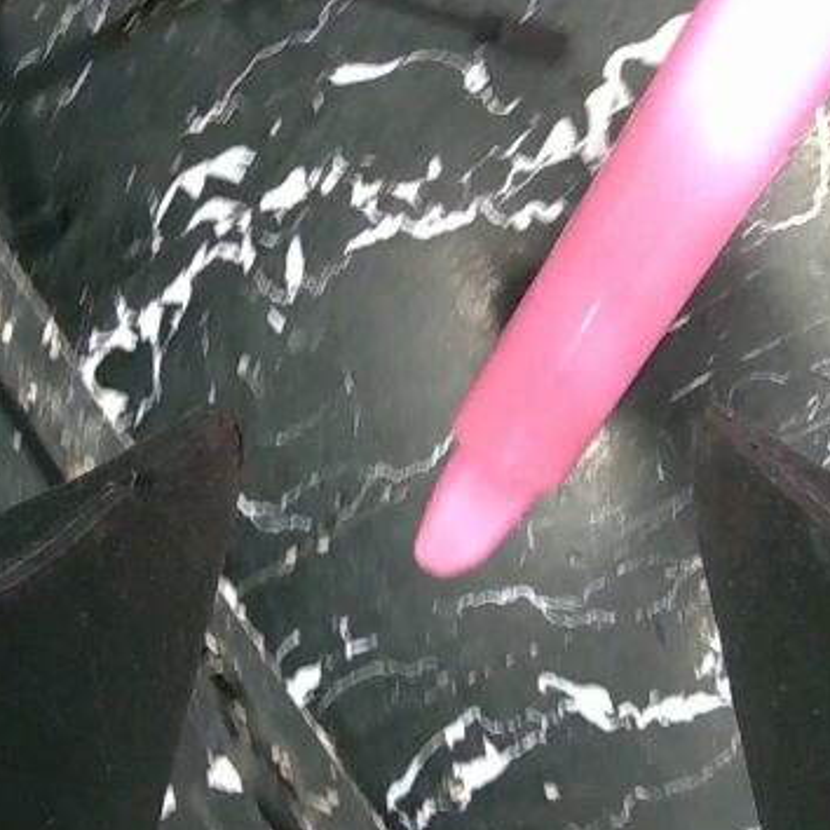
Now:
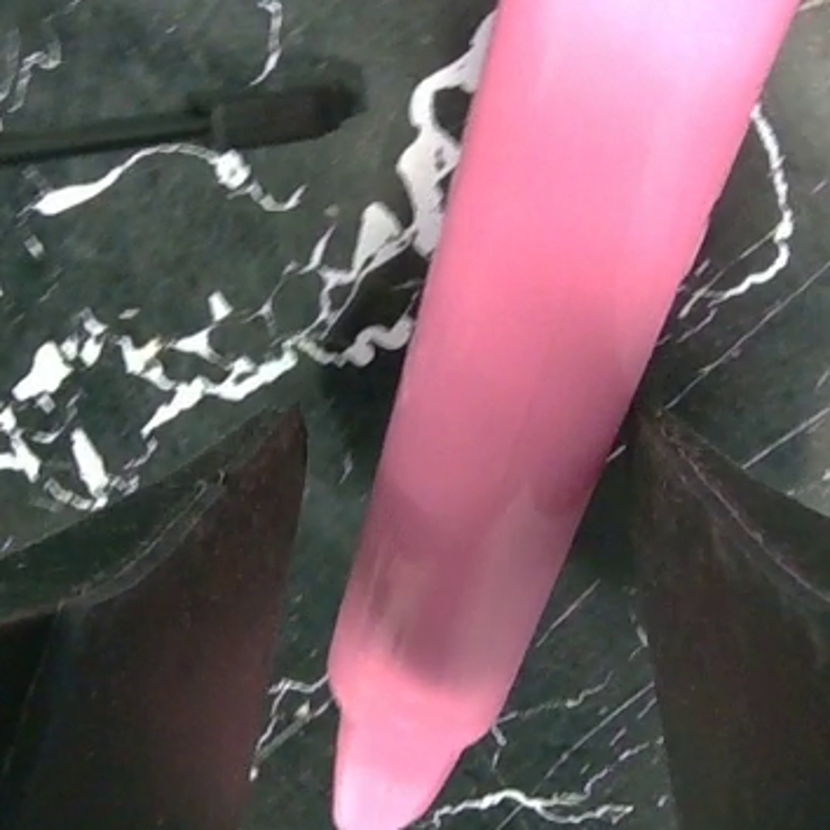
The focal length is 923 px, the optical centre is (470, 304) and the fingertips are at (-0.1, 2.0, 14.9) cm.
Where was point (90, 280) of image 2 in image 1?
[348, 132]
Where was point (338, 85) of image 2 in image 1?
[566, 39]
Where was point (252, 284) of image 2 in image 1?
[461, 158]
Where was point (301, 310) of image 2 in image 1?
[490, 183]
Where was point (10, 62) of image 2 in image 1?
out of view
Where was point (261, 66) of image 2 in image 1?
[518, 18]
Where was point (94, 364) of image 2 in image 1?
[328, 194]
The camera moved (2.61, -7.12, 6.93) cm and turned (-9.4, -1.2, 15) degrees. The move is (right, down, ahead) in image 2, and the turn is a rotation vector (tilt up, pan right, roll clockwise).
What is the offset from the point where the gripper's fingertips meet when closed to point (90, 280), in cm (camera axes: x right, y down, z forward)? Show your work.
In image 1: (348, 132)
Lens distortion: small
With the camera's turn undone = (348, 132) rotated by (9.4, 1.2, -15) degrees = (301, 9)
Shift in y = 9 − 280 = -271 px
Pixels from centre = 9 − 304 = -295 px
Depth = (focal length × move down − pixels from centre × move ahead) ÷ shift = (923 × (-7.12) − (-295) × 6.93) ÷ (-271) = (-6571.76 − (-2044.35)) ÷ (-271) = -4527.41 ÷ (-271) = 16.7 cm
Right of the camera = (x − centre x) × depth ÷ focal length = (90 − 470) × 16.7 ÷ 923 = -6.9 cm
Down from the camera = (y − centre y) × depth ÷ focal length = (280 − 304) × 16.7 ÷ 923 = -0.4 cm
Offset = (right, down, depth) − fingertips = (-6.9, -0.4, 16.7) − (-0.1, 2.0, 14.9) = (-6.8, -2.4, 1.8) cm
Between the fingers? no
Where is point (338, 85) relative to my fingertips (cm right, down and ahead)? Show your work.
In image 1: (566, 39)
Lens distortion: small
With the camera's turn undone = (566, 39) rotated by (9.4, 1.2, -15) degrees = (495, -154)
Shift in y = -154 − 85 = -239 px
Pixels from centre = -154 − 304 = -458 px
Depth = (focal length × move down − pixels from centre × move ahead) ÷ shift = (923 × (-7.12) − (-458) × 6.93) ÷ (-239) = (-6571.76 − (-3173.94)) ÷ (-239) = -3397.82 ÷ (-239) = 14.2 cm
Right of the camera = (x − centre x) × depth ÷ focal length = (338 − 470) × 14.2 ÷ 923 = -2.0 cm
Down from the camera = (y − centre y) × depth ÷ focal length = (85 − 304) × 14.2 ÷ 923 = -3.4 cm
Offset = (right, down, depth) − fingertips = (-2.0, -3.4, 14.2) − (-0.1, 2.0, 14.9) = (-1.9, -5.4, -0.7) cm
Between the fingers? no
